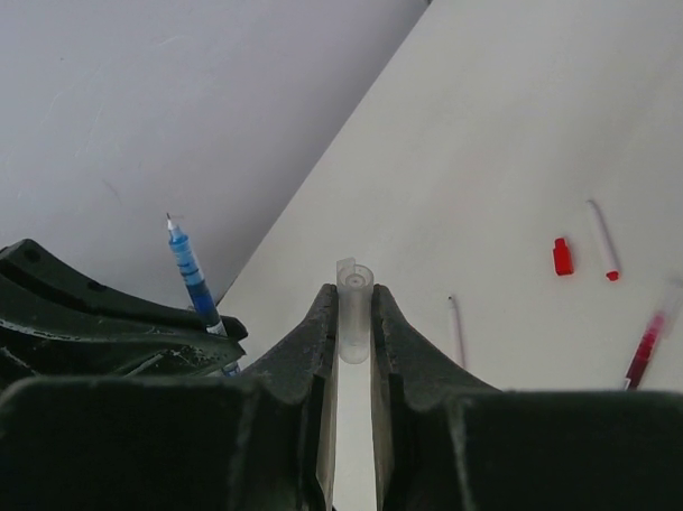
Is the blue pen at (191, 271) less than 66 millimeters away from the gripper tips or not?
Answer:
No.
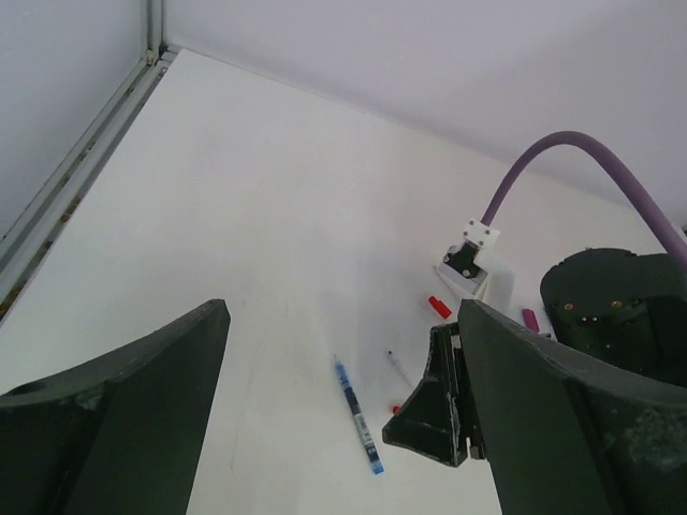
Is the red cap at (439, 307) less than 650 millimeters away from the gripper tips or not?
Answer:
Yes.
